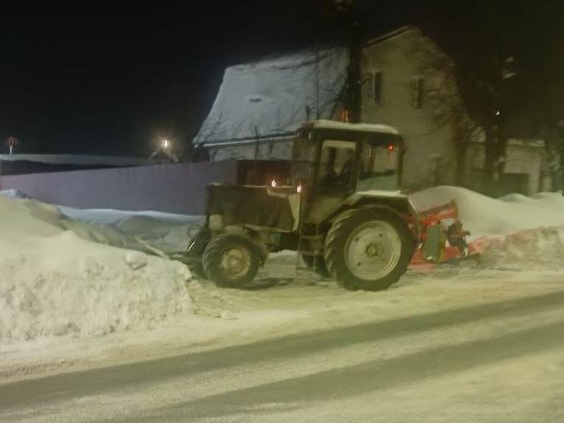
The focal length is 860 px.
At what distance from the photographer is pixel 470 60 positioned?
29607mm

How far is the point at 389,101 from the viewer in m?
34.7

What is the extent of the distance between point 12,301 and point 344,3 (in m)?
17.2

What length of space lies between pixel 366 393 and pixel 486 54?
23451mm

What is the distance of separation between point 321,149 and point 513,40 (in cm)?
1804

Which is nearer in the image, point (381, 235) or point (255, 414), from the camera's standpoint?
point (255, 414)

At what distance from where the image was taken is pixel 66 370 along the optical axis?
8633mm

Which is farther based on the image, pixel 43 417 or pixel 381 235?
pixel 381 235

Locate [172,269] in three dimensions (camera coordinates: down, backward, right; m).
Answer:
(0.77, -11.58, -1.47)

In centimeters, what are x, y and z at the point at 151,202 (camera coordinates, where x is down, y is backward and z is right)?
(-30, -2887, -438)

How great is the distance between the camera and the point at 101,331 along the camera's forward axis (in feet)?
33.0

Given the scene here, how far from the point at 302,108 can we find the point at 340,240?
70.3ft

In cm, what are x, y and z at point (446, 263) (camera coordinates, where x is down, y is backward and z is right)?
(98, -1611, 308)

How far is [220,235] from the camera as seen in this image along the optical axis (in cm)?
1323

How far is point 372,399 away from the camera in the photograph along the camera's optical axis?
7.49 meters

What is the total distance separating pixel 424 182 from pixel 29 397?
2897cm

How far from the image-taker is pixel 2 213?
1234cm

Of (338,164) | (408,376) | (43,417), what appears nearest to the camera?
(43,417)

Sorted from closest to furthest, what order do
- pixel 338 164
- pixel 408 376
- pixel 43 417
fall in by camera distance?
pixel 43 417 < pixel 408 376 < pixel 338 164

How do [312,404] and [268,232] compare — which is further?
[268,232]

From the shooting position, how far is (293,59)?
1390 inches

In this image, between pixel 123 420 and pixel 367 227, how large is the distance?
709 cm

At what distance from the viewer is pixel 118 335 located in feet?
33.0
